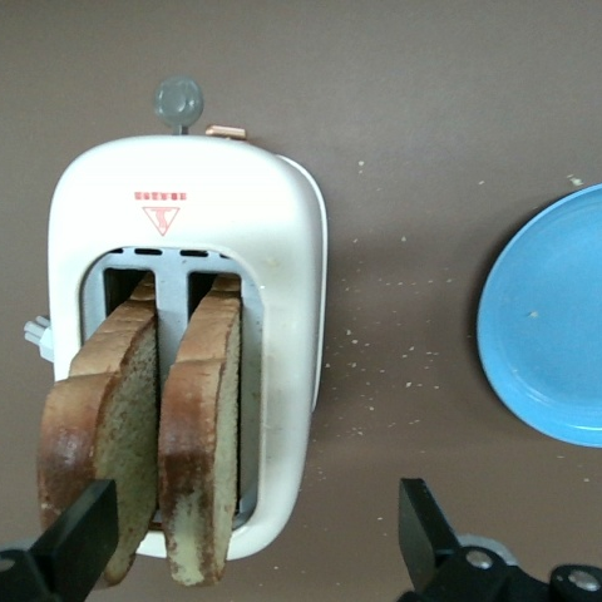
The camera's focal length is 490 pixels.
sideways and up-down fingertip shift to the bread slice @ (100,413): Left: 6 cm, then up: 2 cm
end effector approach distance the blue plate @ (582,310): 20 cm
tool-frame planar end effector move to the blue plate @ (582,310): Right: 23 cm, then up: 4 cm
